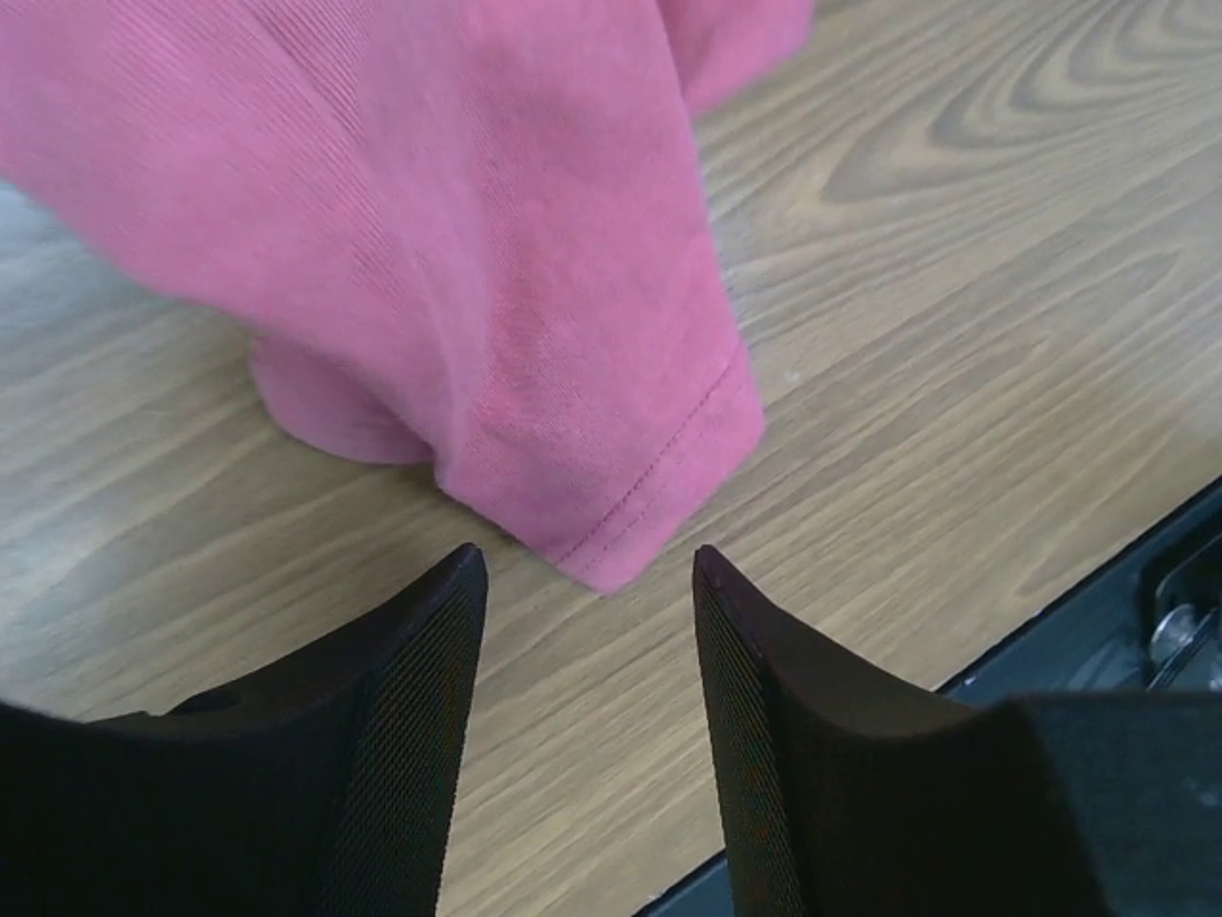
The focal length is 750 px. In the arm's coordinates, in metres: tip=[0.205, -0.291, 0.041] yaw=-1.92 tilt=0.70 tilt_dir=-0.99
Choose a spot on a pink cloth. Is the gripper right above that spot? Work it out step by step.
Pink cloth: pixel (545, 295)
Where the gripper would land: (552, 531)
Gap right in the image ~ -0.004 m
Gap up in the image ~ 0.052 m
Image right, in the arm's axes = (cos(yaw), sin(yaw)) = (cos(-1.92), sin(-1.92)) = (-0.342, -0.940)
Image up, in the arm's axes = (-sin(yaw), cos(yaw)) = (0.940, -0.342)
Move = gap right * image right + gap up * image up = -0.004 * (-0.342, -0.940) + 0.052 * (0.940, -0.342) = (0.050, -0.014) m
Goal = tip + move = (0.205, -0.291) + (0.050, -0.014) = (0.255, -0.305) m
Length of the move = sqrt(0.050**2 + (-0.014)**2) = 0.052 m
Lined up (within 0.02 m)? 0.052 >= 0.02, so no
